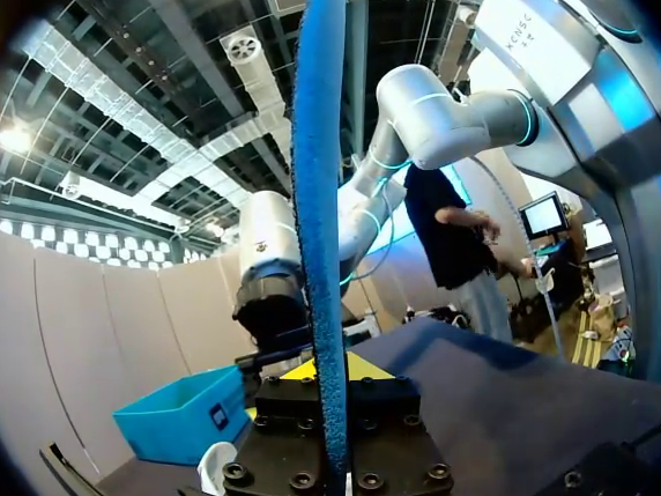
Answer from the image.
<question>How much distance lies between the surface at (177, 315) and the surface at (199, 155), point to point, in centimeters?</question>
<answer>The direct distance between the surface at (177, 315) and the surface at (199, 155) works out to 391.8 cm.</answer>
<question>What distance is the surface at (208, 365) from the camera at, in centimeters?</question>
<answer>Measured from the camera, the surface at (208, 365) is 217.9 cm away.</answer>
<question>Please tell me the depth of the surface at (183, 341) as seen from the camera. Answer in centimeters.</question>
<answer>The depth of the surface at (183, 341) is 207.5 cm.</answer>
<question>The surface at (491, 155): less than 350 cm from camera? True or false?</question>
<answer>True</answer>
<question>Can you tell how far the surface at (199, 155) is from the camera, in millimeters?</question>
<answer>The depth of the surface at (199, 155) is 4597 mm.</answer>
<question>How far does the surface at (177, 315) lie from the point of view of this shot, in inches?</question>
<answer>Seen from the camera, the surface at (177, 315) lies at a depth of 83.9 in.</answer>
